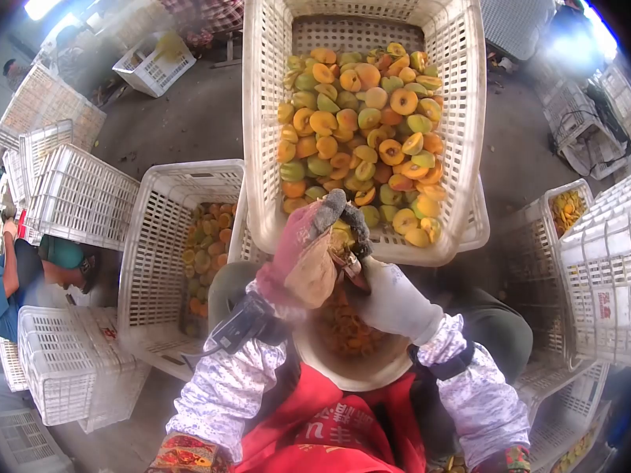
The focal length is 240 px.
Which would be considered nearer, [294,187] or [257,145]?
[257,145]

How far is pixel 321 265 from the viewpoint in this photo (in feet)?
0.813

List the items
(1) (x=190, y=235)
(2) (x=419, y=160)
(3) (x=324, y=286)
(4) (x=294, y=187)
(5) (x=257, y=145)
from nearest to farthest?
(3) (x=324, y=286)
(5) (x=257, y=145)
(2) (x=419, y=160)
(4) (x=294, y=187)
(1) (x=190, y=235)

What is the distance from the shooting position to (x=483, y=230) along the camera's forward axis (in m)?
0.413

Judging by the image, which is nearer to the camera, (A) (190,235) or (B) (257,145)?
(B) (257,145)

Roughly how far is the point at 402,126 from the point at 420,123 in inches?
2.93

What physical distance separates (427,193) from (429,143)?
0.093 metres

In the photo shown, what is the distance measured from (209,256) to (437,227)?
0.617 m

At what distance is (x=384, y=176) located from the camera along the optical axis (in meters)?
0.459

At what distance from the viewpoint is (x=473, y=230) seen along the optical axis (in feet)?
1.482

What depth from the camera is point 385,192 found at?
1.501 feet

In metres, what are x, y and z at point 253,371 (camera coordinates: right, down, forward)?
(-0.075, 0.165, 0.258)

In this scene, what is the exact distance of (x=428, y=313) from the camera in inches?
8.86

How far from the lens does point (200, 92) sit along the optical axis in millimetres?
913

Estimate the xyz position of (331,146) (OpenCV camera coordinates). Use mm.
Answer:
(32, -172, 442)

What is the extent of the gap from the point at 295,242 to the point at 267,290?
0.061 metres

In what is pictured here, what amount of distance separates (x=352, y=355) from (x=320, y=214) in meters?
0.523

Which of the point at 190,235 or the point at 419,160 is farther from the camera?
the point at 190,235

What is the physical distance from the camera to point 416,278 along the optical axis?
26.09 inches

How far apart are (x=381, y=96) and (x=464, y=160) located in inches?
7.49

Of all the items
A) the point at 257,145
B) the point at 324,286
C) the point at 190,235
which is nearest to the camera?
the point at 324,286

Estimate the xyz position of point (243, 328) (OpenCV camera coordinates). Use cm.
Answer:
(-7.0, 9.0, 21.8)

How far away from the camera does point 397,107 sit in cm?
38.3
